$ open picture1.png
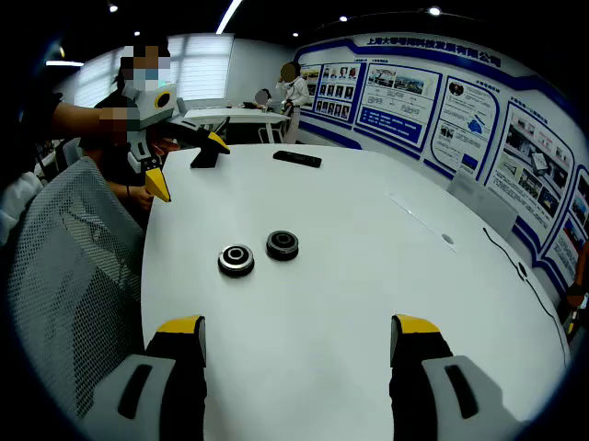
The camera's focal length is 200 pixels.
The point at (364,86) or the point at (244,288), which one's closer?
point at (244,288)
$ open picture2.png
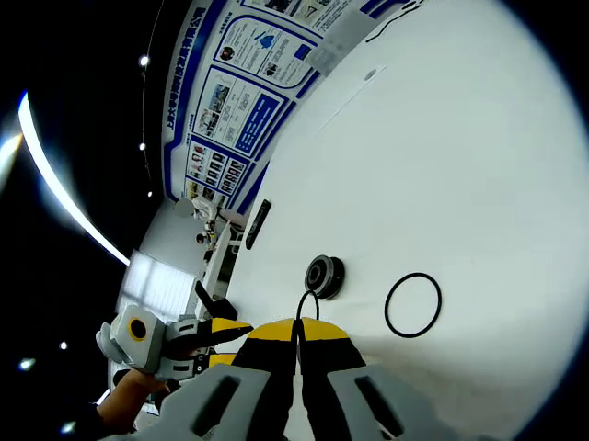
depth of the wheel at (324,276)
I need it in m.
0.176
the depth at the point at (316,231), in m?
0.265
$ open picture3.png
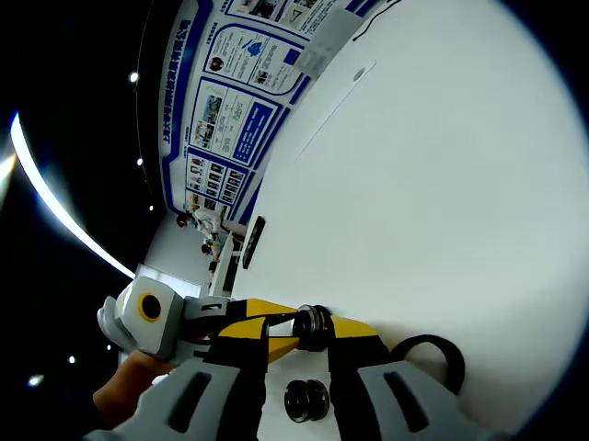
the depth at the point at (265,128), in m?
2.210
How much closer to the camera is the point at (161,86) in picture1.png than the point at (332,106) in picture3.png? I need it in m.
0.206
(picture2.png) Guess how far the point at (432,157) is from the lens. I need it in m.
0.131
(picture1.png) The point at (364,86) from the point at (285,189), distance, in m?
2.802
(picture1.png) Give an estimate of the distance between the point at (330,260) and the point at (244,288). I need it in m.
0.128
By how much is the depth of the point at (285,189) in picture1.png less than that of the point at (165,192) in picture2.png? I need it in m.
3.364
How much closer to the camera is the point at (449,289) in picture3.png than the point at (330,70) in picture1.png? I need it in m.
2.495
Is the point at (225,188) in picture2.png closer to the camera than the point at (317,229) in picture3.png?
No
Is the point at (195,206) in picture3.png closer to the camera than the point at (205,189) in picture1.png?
No
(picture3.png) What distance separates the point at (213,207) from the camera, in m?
3.736
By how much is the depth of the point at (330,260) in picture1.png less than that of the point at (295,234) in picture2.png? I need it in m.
0.048
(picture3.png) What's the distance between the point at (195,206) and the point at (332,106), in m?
4.101
